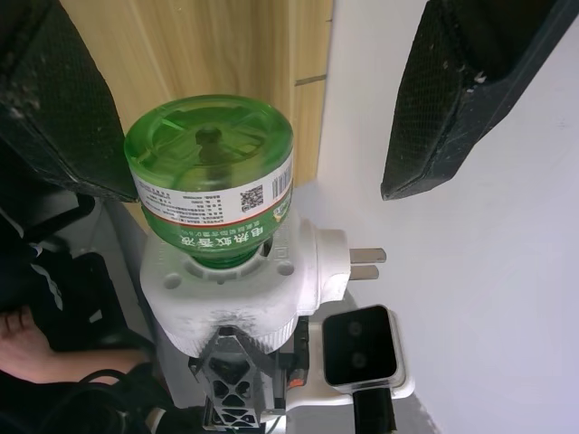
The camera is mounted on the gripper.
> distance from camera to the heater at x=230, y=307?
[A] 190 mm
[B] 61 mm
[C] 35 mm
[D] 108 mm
D
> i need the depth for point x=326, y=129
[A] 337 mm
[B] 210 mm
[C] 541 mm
C
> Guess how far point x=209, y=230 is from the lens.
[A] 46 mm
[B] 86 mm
B
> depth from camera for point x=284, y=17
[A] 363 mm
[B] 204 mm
A
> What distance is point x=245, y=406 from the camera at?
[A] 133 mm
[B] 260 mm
A
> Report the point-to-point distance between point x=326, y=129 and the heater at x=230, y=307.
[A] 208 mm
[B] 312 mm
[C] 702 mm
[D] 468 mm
D
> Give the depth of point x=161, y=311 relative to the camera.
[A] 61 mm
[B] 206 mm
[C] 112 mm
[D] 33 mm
C
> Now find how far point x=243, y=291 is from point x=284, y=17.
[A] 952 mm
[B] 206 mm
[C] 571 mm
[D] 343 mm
D
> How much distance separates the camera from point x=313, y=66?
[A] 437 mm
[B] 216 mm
A
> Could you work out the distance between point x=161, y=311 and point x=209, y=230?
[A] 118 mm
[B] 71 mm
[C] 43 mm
C
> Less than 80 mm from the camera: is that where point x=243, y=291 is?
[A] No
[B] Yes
A
